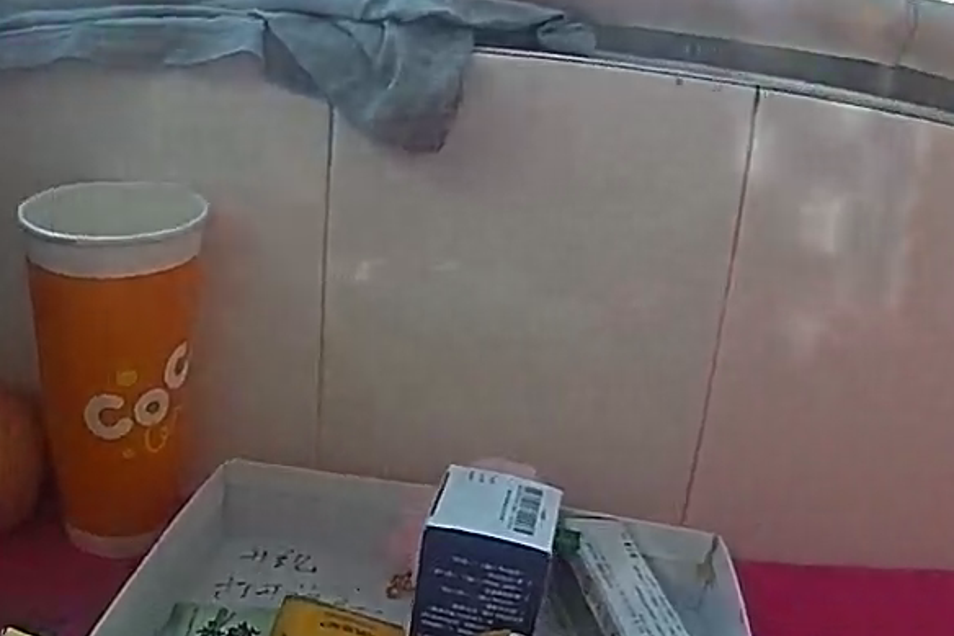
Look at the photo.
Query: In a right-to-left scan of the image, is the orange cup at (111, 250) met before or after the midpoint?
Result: After.
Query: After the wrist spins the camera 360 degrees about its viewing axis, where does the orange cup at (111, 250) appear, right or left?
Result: Left.
